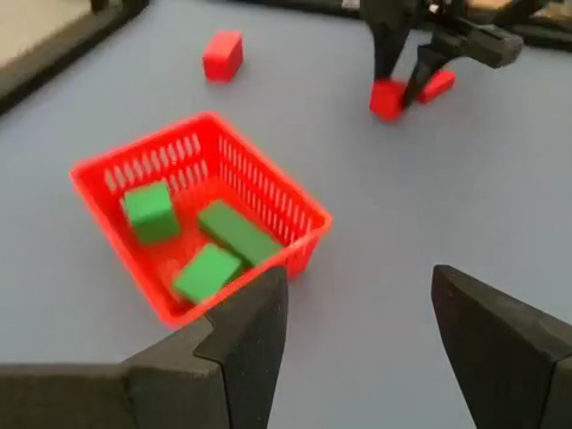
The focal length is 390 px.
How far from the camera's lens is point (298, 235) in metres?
0.272

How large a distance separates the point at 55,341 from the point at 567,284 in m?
0.355

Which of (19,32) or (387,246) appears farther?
(19,32)

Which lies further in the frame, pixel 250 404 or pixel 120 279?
pixel 120 279

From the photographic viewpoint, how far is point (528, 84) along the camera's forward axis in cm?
44.1

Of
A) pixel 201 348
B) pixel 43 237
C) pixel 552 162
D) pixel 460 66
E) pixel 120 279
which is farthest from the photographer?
pixel 460 66

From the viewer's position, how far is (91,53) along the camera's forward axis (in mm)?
497

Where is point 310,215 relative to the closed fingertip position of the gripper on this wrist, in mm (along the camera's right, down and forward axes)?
(-5, -20, 145)

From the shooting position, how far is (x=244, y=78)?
1.495 ft

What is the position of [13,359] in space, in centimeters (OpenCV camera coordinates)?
(-16.4, 8.8, 24.9)

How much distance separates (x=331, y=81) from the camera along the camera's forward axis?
0.449 m

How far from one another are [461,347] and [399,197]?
0.840 ft

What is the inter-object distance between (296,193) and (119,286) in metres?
0.140

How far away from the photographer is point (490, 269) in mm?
276

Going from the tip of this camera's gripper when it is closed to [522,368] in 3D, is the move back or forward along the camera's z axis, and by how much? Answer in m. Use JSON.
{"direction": "back", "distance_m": 0.047}

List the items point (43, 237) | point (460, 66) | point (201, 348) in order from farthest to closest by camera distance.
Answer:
point (460, 66) → point (43, 237) → point (201, 348)

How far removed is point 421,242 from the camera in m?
0.295

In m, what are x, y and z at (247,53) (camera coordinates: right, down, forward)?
(-0.048, -0.204, 0.494)

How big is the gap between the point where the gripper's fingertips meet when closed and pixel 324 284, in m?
0.169

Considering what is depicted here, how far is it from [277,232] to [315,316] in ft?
0.233

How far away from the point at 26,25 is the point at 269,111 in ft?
8.790

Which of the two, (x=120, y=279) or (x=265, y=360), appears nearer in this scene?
(x=265, y=360)

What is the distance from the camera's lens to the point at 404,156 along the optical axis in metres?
0.361

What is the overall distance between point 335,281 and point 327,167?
0.397ft

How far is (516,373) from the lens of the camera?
62 millimetres

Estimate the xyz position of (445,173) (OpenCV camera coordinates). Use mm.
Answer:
(148, -38, 345)

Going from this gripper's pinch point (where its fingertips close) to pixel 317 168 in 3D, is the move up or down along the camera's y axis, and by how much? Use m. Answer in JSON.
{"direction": "up", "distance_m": 0.062}
